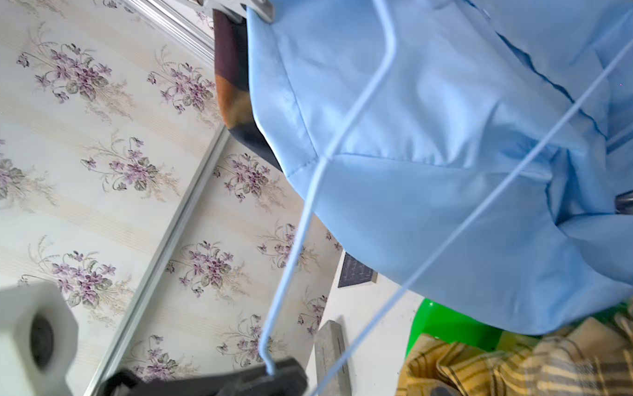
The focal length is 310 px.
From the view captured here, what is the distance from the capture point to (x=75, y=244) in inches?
24.24

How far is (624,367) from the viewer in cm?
18.7

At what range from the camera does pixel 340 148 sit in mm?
215

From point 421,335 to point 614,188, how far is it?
26.1 cm

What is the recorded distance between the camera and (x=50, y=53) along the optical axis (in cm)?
65.4

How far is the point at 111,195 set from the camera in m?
0.660

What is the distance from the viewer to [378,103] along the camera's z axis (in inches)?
8.50

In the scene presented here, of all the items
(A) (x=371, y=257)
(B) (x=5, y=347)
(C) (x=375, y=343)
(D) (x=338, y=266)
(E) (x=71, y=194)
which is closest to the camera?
(B) (x=5, y=347)

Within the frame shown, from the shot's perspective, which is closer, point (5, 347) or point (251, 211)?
point (5, 347)

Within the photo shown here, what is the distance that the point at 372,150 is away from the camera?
0.219 m

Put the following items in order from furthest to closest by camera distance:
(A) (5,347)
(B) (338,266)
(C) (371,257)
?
(B) (338,266) → (C) (371,257) → (A) (5,347)

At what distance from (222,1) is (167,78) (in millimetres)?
632

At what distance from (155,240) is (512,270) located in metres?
0.662

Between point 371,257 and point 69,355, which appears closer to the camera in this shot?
point 69,355

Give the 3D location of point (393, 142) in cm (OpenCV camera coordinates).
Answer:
(5.5, -3.5, 21.9)

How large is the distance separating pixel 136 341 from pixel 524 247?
2.286 feet

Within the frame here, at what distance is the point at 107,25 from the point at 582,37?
0.849 metres

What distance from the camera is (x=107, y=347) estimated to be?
603 millimetres

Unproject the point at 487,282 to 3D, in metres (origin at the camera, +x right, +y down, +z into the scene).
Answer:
(0.156, 0.072, 0.271)

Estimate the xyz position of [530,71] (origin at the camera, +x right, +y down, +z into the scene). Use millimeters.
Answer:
(223, -121, 326)

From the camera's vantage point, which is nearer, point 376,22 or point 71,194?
point 376,22

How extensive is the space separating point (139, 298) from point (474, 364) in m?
0.604

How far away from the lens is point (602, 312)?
239 millimetres
